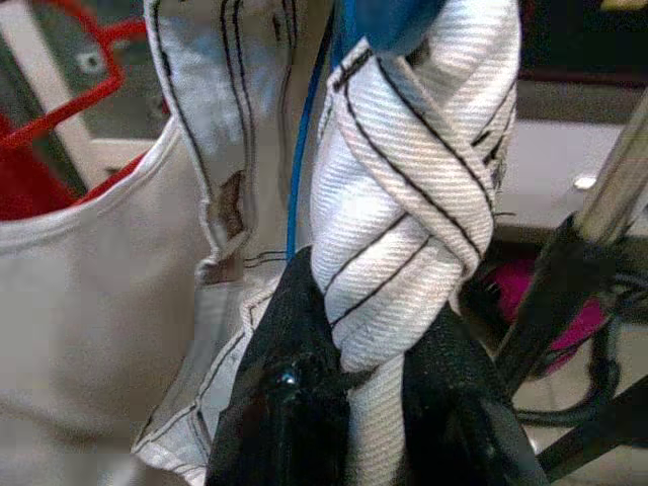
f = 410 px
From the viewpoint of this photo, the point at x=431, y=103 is 5.5 cm away.
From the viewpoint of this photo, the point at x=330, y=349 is 6.2 cm away.
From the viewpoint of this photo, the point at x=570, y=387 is 86.8 cm away.
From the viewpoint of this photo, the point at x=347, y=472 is 6.1 cm away.
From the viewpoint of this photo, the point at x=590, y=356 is 90.0 cm away.
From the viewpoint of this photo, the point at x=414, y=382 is 6.0 cm away.
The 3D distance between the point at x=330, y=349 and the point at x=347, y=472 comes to 1.8 cm.
